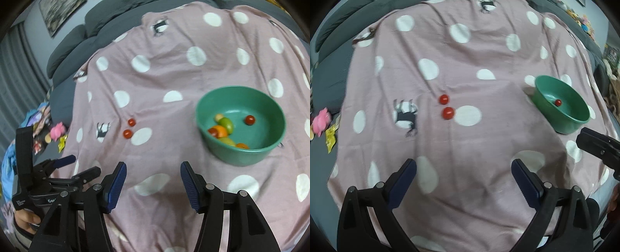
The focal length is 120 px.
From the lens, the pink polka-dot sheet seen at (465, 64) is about 14 in away.
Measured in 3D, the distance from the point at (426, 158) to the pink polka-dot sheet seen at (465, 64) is 13 in.
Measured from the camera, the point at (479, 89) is 14 in away.
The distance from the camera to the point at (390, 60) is 10 in.
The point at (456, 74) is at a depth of 14 in.
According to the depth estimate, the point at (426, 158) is 8 in from the camera.
